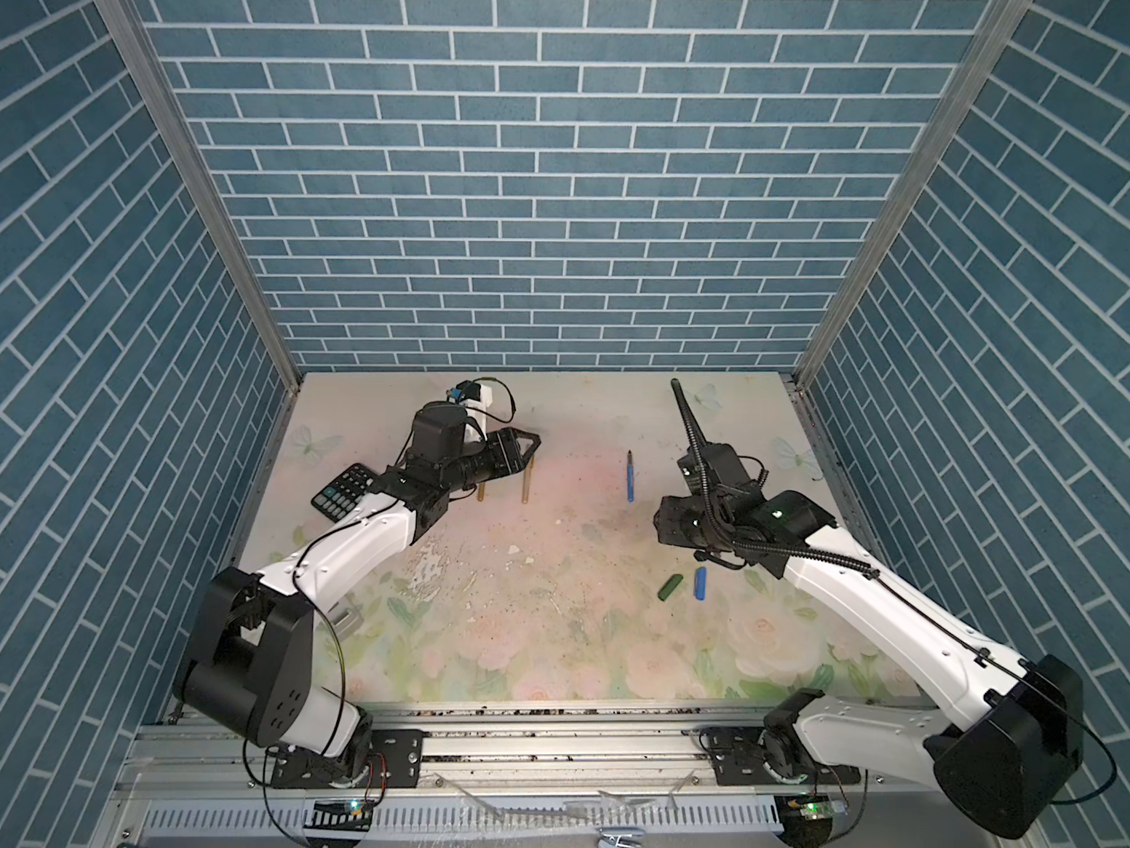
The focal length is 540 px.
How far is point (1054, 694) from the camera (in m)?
0.406
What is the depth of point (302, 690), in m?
0.468
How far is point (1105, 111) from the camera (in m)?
0.614
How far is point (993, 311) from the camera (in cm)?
76.4
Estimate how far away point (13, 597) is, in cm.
58.6
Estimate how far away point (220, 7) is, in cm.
73.5
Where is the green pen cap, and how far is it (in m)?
(674, 581), 0.919 m
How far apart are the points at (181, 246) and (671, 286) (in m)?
0.885
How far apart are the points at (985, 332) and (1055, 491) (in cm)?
24.3
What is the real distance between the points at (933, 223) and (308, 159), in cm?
104.1
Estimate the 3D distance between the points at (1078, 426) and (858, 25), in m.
0.608
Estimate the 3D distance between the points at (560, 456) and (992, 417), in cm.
68.6
